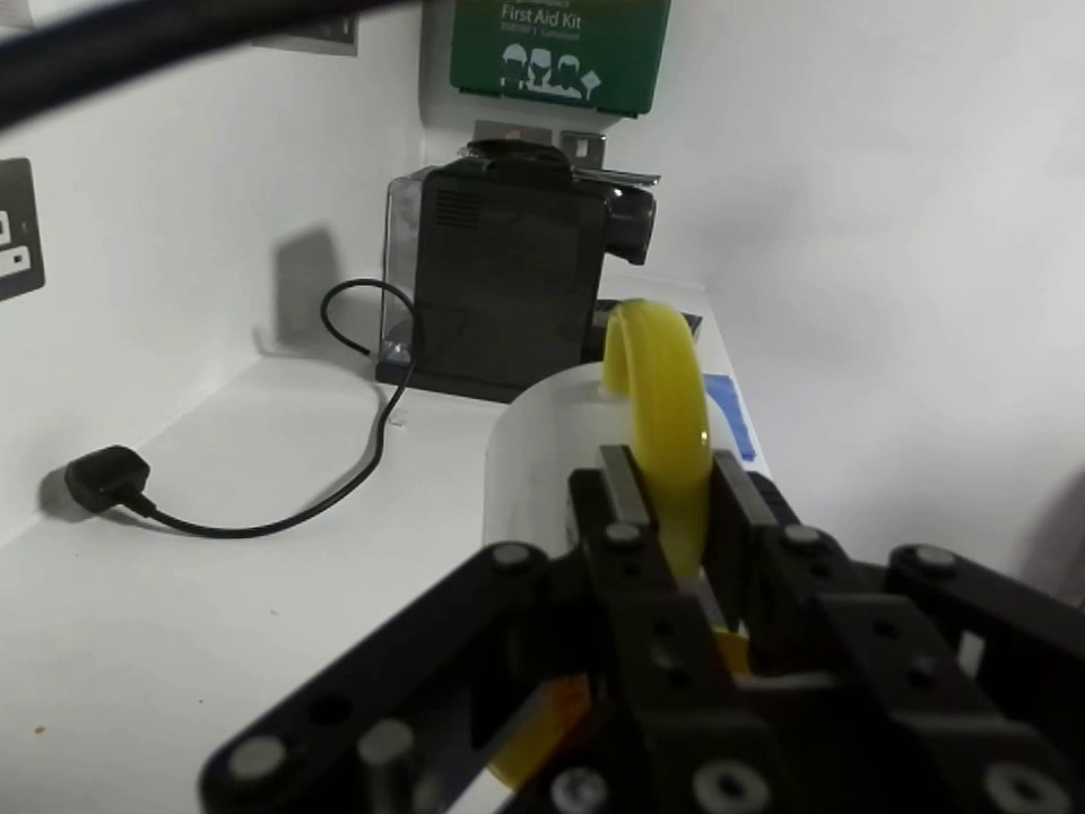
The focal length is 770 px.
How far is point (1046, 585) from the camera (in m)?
1.591
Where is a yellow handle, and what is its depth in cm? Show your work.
Position in the image: (653, 371)
Opposite edges: (633, 301), (699, 566)
Size in the image = √((699 − 633)² + (566 − 301)²) = 273 px
Actual size ≈ 6.2 cm
Depth = focal length × actual size / size in the image = 770 × 6.2 / 273 = 17.5 cm
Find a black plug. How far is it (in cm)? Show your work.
Position in the image: (105, 476)
Opposite edges: (109, 447), (109, 508)
Size in the image = 508 − 447 = 61 px
Actual size ≈ 4.5 cm
Depth = focal length × actual size / size in the image = 770 × 4.5 / 61 = 56.8 cm
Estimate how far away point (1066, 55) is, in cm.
123.2
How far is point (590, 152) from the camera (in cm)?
140.5
